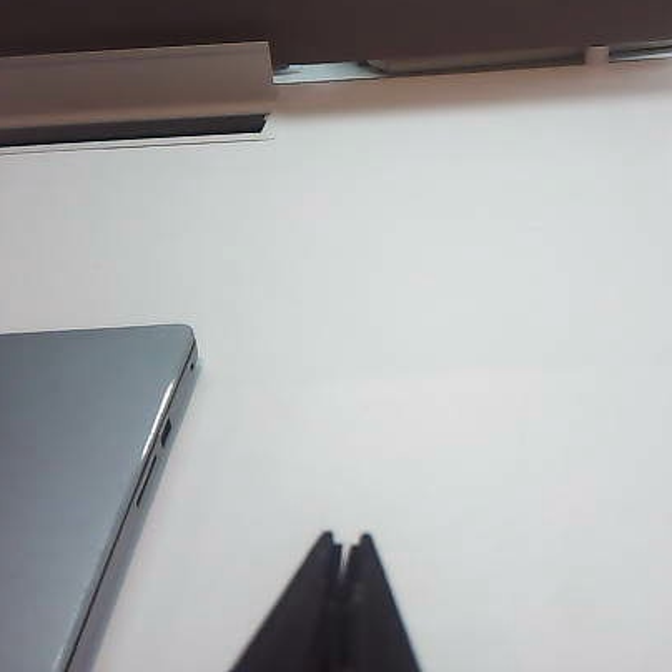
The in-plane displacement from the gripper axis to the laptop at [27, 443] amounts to 15.1 centimetres to the left and 13.6 centimetres down.
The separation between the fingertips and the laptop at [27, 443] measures 25.7 centimetres.
